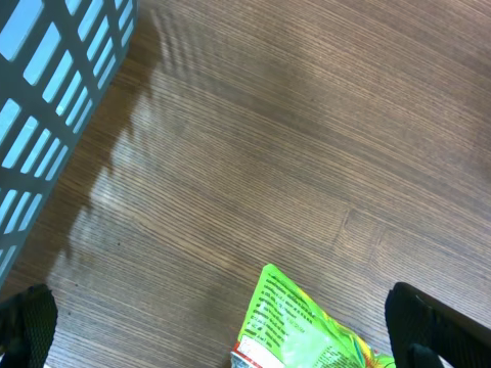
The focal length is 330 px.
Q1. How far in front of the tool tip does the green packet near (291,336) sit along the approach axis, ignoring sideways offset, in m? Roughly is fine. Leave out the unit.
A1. 0.10

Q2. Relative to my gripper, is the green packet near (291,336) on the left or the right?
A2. right

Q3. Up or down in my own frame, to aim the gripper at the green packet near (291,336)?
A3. down

